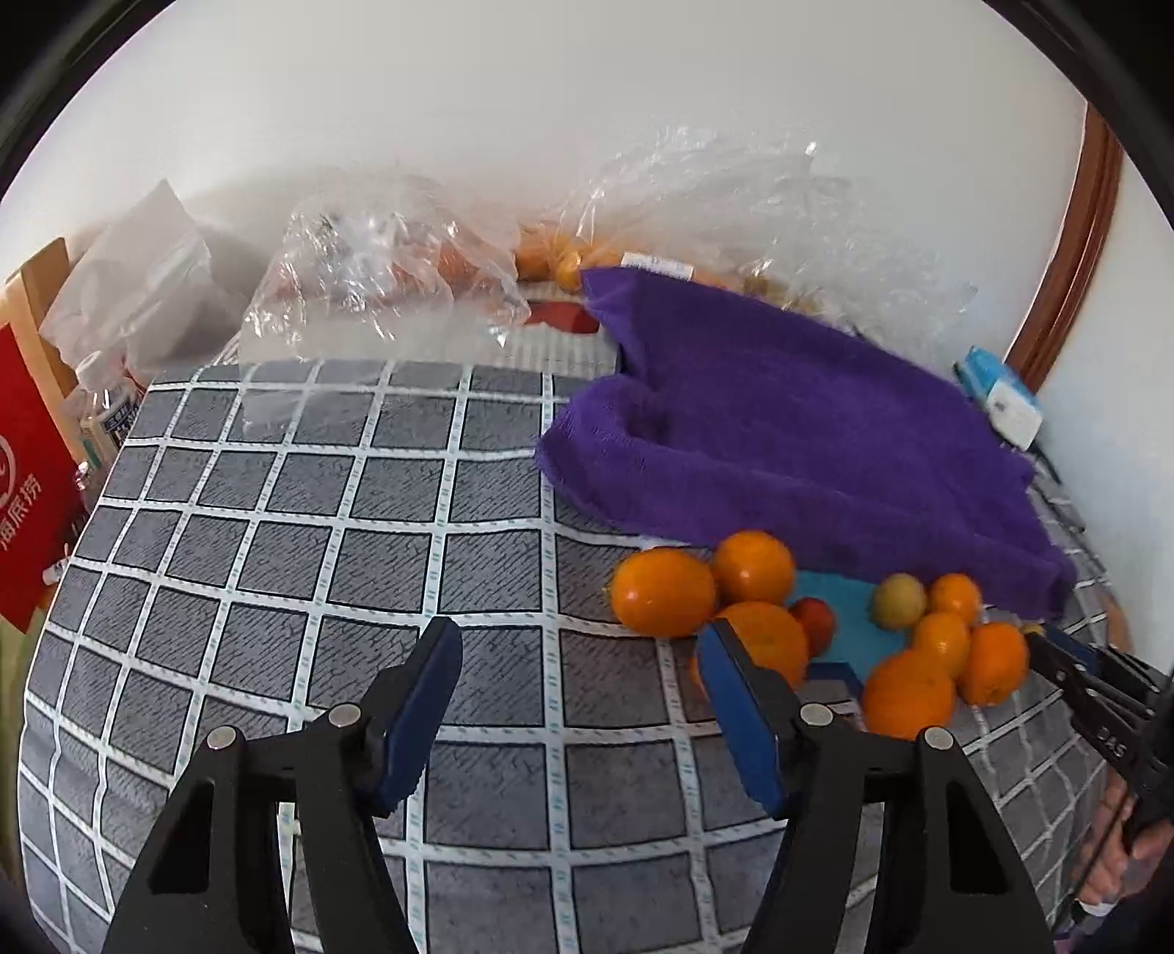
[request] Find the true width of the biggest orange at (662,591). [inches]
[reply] 1.4 in
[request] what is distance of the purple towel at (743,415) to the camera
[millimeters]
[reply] 244 mm
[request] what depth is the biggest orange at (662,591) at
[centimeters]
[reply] 14.2 cm
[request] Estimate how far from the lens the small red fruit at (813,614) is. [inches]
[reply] 5.9 in
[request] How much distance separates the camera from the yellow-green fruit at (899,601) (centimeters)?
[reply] 15.9 cm
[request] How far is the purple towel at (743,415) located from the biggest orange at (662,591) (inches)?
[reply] 5.8 in
